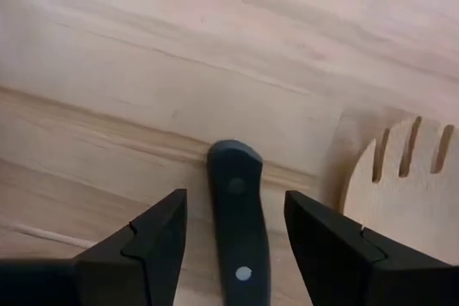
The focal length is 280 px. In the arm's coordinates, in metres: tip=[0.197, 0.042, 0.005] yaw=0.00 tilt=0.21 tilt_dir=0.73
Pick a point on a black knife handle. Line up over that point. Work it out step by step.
Black knife handle: at (236, 216)
Where the gripper would land: (231, 198)
Offset right in the image ≈ 0.002 m
Offset up in the image ≈ -0.008 m
Image right, in the arm's axes = (cos(yaw), sin(yaw)) = (cos(0.00), sin(0.00)) = (1.000, 0.000)
Image up, in the arm's axes = (-sin(yaw), cos(yaw)) = (0.000, 1.000)
Move = offset right * image right + offset up * image up = 0.002 * (1.000, 0.000) + (-0.008) * (0.000, 1.000) = (0.002, -0.008) m
Goal = tip + move = (0.197, 0.042) + (0.002, -0.008) = (0.199, 0.034) m
Length of the move = sqrt(0.002^2 + (-0.008)^2) = 0.008 m
Lined up already (within 0.02 m)? 0.008 < 0.02, so yes
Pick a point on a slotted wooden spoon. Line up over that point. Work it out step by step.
Slotted wooden spoon: at (407, 184)
Where the gripper would land: (231, 198)
Offset right in the image ≈ 0.084 m
Offset up in the image ≈ 0.002 m
Image right, in the arm's axes = (cos(yaw), sin(yaw)) = (cos(0.00), sin(0.00)) = (1.000, 0.000)
Image up, in the arm's axes = (-sin(yaw), cos(yaw)) = (0.000, 1.000)
Move = offset right * image right + offset up * image up = 0.084 * (1.000, 0.000) + 0.002 * (0.000, 1.000) = (0.084, 0.002) m
Goal = tip + move = (0.197, 0.042) + (0.084, 0.002) = (0.281, 0.044) m
Length of the move = sqrt(0.084^2 + 0.002^2) = 0.084 m
Lined up already (within 0.02 m)? 0.084 >= 0.02, so no
